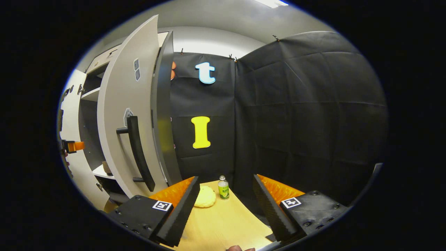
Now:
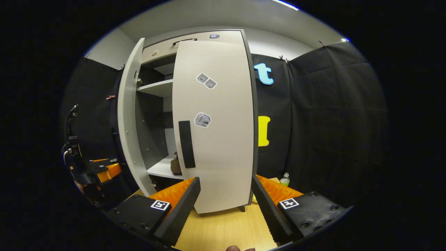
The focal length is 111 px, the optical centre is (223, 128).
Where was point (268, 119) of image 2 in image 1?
[207, 119]
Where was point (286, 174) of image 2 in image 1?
[222, 177]
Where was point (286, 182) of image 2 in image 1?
[225, 185]
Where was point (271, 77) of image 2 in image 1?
[213, 76]
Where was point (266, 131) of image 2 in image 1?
[206, 132]
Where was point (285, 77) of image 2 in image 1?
[230, 76]
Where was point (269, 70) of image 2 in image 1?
[212, 69]
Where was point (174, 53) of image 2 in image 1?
[107, 61]
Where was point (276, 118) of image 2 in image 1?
[217, 118]
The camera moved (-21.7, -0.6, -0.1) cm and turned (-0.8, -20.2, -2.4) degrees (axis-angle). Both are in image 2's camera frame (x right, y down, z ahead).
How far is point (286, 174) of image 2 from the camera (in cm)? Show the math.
Same point in image 1: (222, 177)
Lens distortion: too large to triangulate
Depth by eye ≈ 58.1 cm
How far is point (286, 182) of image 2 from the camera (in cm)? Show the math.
Same point in image 1: (225, 185)
Lens distortion: too large to triangulate
Depth by eye ≈ 56.7 cm
